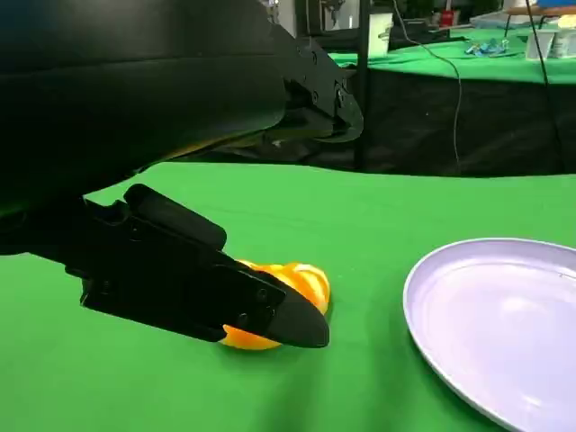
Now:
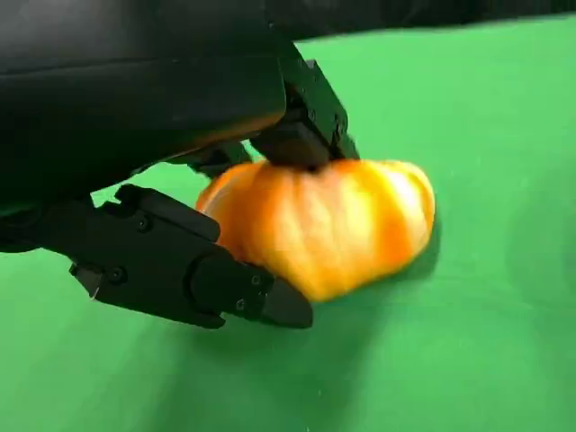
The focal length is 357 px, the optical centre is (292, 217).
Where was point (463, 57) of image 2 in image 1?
[354, 191]
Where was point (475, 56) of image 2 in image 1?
[361, 191]
